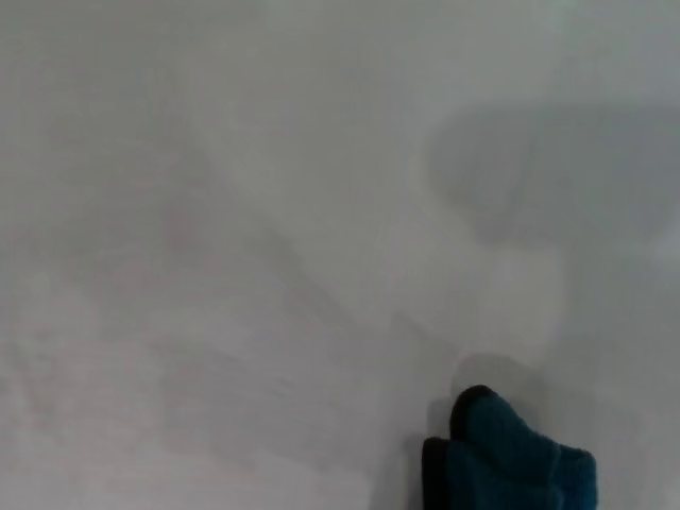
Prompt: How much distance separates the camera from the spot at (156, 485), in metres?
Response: ~0.221 metres

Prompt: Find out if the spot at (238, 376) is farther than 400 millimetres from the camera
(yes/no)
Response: no

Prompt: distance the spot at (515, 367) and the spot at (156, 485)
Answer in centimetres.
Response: ~13.4 centimetres

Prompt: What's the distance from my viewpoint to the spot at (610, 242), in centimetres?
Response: ~25.2 centimetres

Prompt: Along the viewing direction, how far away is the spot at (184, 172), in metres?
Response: ~0.241 metres

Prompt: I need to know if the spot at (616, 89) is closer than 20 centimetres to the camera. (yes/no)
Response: no

